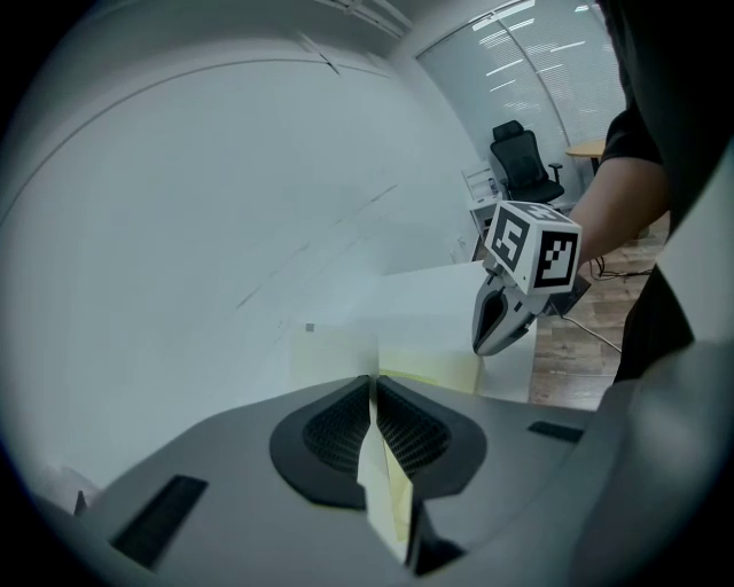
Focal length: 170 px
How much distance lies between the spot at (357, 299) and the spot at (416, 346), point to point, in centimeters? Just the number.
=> 38.9
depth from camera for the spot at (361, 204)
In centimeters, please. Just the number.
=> 77.8
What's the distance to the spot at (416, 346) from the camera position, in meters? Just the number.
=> 0.396
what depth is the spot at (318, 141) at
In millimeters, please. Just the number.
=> 638
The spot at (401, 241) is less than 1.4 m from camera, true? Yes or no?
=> Yes
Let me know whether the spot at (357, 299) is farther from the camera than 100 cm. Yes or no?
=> No
